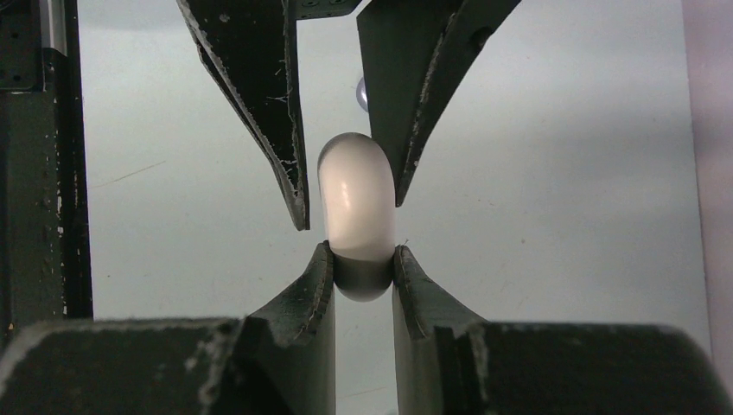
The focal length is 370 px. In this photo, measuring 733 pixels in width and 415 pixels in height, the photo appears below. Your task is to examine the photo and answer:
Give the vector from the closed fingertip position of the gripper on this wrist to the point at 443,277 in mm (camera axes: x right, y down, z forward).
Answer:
(83, 59, 263)

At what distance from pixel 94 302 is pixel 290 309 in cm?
37.4

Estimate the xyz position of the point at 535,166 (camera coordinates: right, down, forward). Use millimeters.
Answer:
(194, -50, 434)

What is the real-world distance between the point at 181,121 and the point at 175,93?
0.03m

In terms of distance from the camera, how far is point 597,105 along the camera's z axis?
0.45m

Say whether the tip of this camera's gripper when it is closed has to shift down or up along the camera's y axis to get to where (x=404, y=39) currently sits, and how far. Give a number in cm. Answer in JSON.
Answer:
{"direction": "up", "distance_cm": 6.9}

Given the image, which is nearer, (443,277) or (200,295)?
(200,295)

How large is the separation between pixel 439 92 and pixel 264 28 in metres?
0.06

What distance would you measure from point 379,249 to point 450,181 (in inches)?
12.00

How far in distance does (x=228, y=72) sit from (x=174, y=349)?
0.07 m

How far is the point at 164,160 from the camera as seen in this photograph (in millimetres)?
368

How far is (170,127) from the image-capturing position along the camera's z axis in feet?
1.21

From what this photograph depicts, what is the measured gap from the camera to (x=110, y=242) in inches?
14.12

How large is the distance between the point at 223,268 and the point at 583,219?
0.41 metres

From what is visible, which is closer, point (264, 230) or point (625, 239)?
point (264, 230)

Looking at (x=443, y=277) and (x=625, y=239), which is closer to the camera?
(x=443, y=277)

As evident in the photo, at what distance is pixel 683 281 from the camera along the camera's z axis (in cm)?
46.3

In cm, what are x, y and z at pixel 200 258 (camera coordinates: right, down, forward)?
(-17.0, 4.9, 37.2)

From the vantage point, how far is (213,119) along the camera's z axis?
376 millimetres

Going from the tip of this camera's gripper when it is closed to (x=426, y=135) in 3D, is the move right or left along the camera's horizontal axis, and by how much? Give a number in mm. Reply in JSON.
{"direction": "right", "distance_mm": 20}

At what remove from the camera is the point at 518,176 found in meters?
0.43

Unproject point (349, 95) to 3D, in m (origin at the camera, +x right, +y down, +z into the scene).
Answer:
(-0.021, -0.122, 0.400)

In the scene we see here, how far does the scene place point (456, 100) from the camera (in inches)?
16.55

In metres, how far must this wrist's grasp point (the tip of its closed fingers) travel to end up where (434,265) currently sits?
0.28

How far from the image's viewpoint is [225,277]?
375 millimetres
